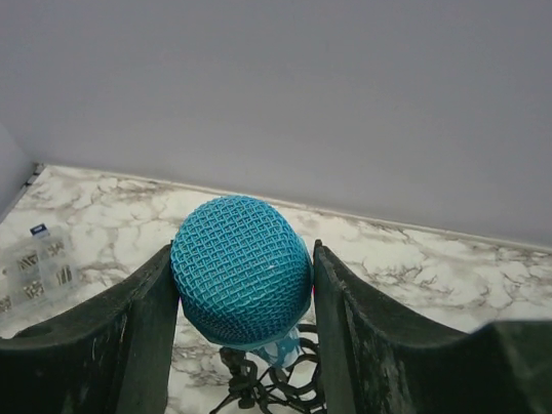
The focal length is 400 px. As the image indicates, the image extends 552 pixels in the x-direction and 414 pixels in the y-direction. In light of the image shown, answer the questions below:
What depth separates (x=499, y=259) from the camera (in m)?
0.674

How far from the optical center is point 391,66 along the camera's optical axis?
0.501m

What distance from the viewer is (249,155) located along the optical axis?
70.1 centimetres

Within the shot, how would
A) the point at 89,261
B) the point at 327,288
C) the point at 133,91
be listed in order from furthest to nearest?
the point at 89,261 → the point at 133,91 → the point at 327,288

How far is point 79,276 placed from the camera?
0.694 m

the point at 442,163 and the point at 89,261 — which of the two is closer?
the point at 442,163

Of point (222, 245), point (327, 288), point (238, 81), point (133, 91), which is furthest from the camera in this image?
point (133, 91)

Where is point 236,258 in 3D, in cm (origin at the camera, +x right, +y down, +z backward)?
(-1.2, 1.6, -12.6)

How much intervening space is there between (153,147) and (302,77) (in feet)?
1.123

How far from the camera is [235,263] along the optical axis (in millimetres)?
126

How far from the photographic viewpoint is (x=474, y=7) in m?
0.424

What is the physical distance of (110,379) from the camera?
0.072 m

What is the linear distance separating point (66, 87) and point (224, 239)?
688mm

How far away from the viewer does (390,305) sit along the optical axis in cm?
9.1

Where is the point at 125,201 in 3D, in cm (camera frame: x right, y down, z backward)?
(-30.0, -1.1, -79.3)

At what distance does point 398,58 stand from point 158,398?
486 mm

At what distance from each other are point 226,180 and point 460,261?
0.437m

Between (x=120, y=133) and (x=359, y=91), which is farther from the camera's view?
(x=120, y=133)

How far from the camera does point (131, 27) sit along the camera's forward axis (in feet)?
1.812

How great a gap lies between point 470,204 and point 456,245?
80mm

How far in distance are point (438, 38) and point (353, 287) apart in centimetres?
44.7

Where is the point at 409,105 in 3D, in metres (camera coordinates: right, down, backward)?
(0.178, -0.136, -0.538)

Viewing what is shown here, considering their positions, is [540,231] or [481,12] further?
[540,231]
